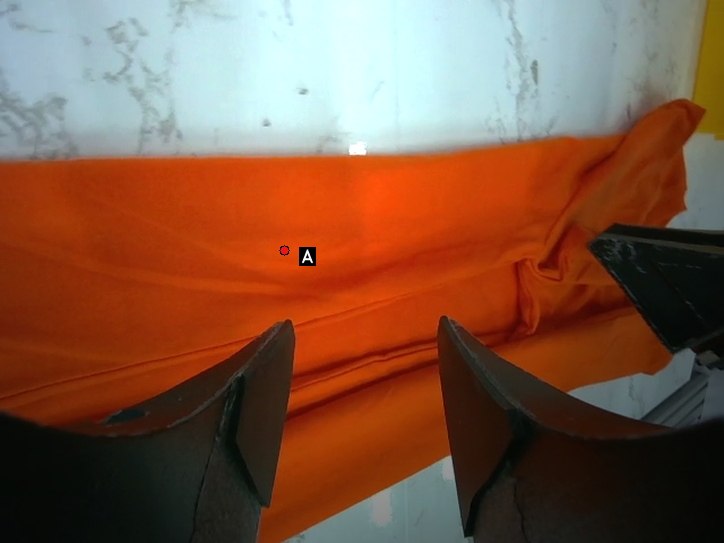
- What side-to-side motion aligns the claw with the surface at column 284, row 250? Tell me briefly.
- About 3.7 centimeters left.
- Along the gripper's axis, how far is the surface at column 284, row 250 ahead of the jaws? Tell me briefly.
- That'd be 5.7 centimeters.
